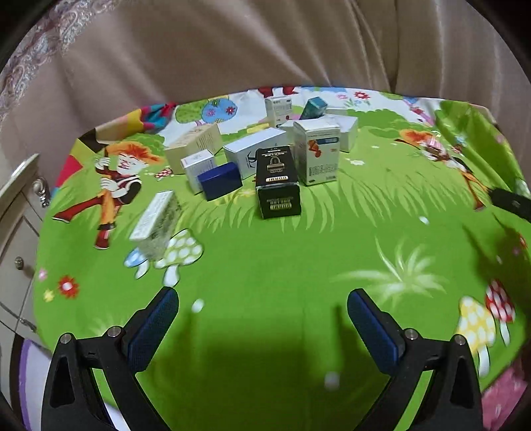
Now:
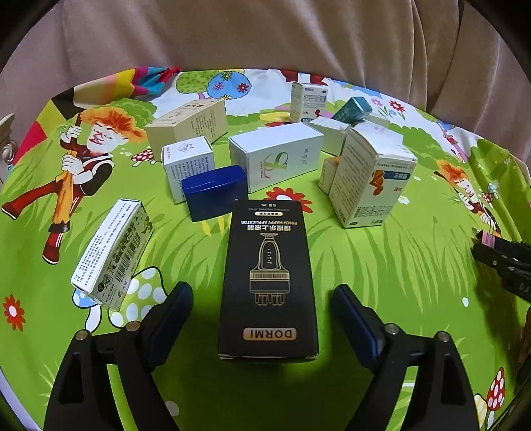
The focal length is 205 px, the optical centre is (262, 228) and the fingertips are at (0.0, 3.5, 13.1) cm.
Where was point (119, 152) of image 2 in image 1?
[143, 173]
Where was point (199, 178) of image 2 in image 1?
[208, 173]
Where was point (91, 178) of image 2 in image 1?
[126, 192]
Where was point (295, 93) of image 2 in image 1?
[268, 107]
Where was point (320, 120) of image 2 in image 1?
[288, 123]
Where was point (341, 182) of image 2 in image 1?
[298, 157]
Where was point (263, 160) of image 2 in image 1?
[246, 155]
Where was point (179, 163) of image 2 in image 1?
[194, 166]
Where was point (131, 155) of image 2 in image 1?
[153, 174]
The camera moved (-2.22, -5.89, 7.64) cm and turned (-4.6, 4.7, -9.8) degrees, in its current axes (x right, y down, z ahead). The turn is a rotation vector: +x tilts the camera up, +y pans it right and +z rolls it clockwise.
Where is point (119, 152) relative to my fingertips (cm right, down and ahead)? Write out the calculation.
Match in image 1: (143, 173)
Lens distortion: too large to triangulate
Estimated depth ~ 22.4 cm
Right of the camera ~ -20.3 cm
Down from the camera ~ -10.8 cm
From the fingertips = (right, down, depth) - fingertips = (-20.3, -10.8, 22.4) - (0.0, 3.5, 13.1) = (-20.3, -14.3, 9.3) cm
Is that point where the fingertips would close? no
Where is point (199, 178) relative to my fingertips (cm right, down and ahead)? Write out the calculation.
Match in image 1: (208, 173)
Lens distortion: too large to triangulate
Estimated depth ~ 14.8 cm
Right of the camera ~ -4.8 cm
Down from the camera ~ -3.9 cm
From the fingertips = (right, down, depth) - fingertips = (-4.8, -3.9, 14.8) - (0.0, 3.5, 13.1) = (-4.8, -7.4, 1.7) cm
Is that point where the fingertips would close? no
